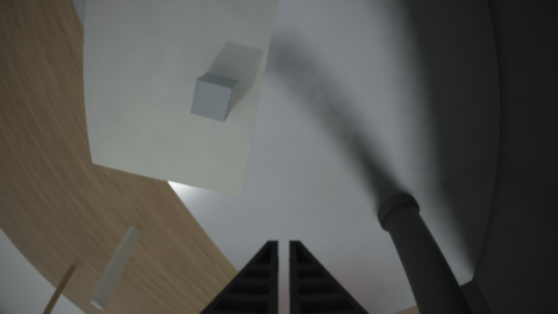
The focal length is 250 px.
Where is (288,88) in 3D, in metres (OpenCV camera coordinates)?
(0.014, -0.101, 0.367)

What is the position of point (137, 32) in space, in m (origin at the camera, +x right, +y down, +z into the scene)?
(-0.218, -0.191, 0.317)

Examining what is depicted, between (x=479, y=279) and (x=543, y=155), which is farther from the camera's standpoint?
(x=479, y=279)

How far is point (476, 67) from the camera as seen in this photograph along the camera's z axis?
13.21 inches

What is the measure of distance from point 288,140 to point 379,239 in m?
0.319

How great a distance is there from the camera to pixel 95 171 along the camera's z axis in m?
1.523

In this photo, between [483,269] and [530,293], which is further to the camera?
[483,269]

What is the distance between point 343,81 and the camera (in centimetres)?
36.0

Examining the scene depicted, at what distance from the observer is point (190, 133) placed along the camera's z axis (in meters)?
0.398

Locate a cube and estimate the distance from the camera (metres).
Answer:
(214, 97), 0.321 metres

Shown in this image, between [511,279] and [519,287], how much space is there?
0.041 m

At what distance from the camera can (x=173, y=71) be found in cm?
34.9

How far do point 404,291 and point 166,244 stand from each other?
179.8 cm

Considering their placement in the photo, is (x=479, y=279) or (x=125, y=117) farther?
(x=479, y=279)

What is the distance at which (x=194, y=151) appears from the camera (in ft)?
1.359

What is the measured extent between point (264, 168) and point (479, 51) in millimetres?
441

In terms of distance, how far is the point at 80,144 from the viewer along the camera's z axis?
1419 mm

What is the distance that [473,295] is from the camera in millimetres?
1752
